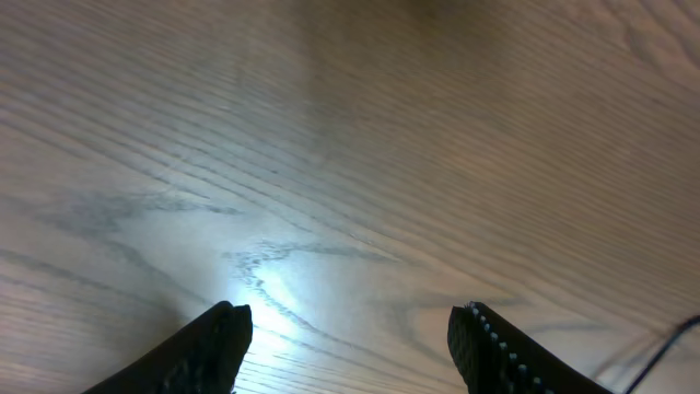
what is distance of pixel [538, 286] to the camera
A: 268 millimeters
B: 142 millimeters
A: 268 millimeters

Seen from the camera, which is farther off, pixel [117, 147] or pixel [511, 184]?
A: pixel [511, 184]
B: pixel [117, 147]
A: pixel [511, 184]

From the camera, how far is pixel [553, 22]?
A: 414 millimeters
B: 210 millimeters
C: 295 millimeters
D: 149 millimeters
B: 210 millimeters

